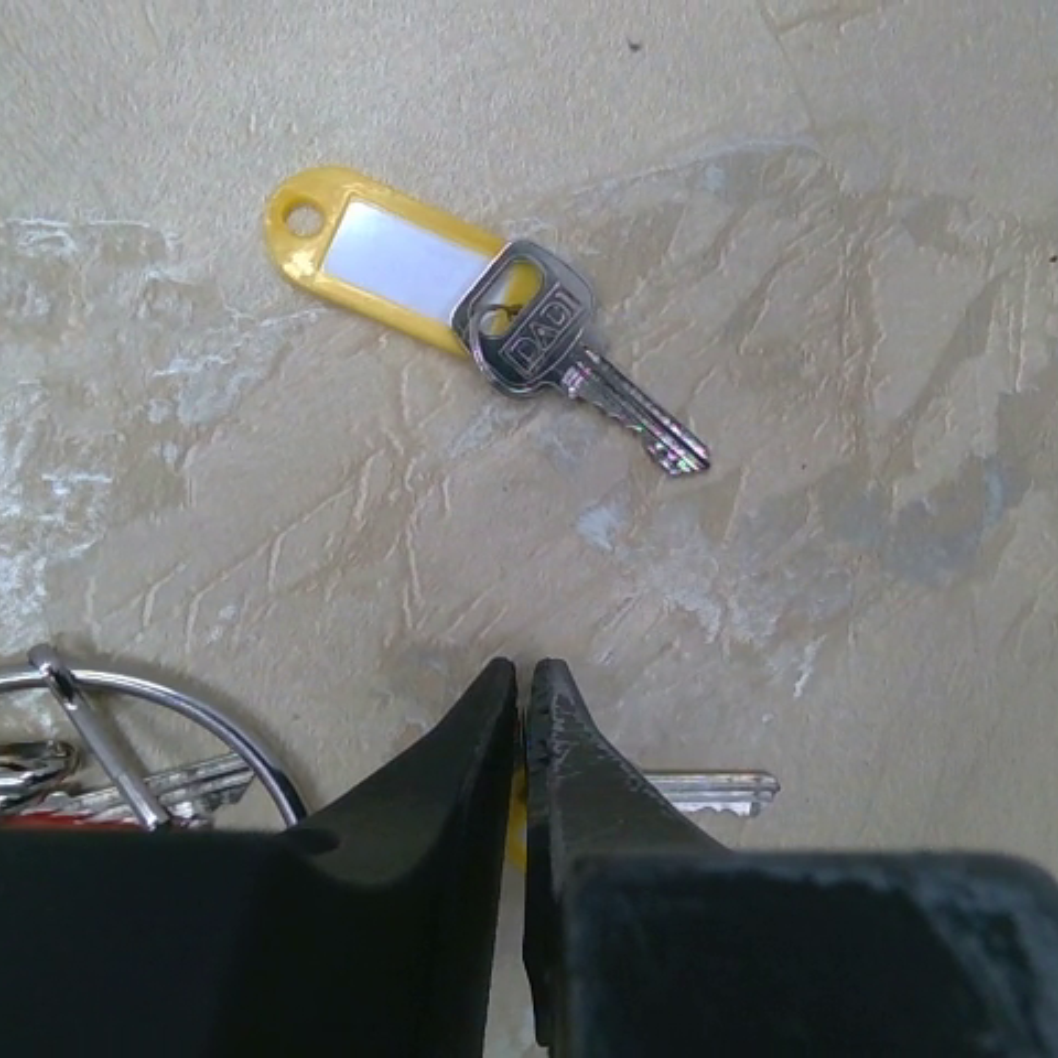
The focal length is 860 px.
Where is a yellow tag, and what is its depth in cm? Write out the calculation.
Pixel: (369, 247)
Opposite edges: (267, 203), (468, 290)
Size in pixels = √((468 - 267)² + (290 - 203)²) = 219 px
Actual size ≈ 3.6 cm
Distance from the camera = focal length × actual size / size in pixels = 860 × 3.6 / 219 = 14.1 cm
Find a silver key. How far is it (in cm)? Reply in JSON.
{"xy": [545, 347], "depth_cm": 14.9}
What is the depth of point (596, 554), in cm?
15.6
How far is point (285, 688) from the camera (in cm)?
14.5
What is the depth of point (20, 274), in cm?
13.5
